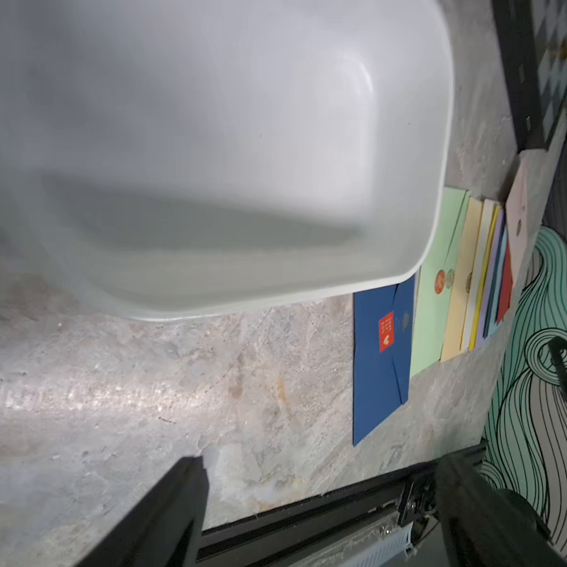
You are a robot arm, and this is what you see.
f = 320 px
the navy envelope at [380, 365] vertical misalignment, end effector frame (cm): down: 14
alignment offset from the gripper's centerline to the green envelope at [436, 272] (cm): right: 15, then down: 8
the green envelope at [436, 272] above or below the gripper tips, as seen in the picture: above
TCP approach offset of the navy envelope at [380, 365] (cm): 21
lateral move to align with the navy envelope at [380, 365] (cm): right: 6
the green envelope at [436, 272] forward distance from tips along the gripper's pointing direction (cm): 30
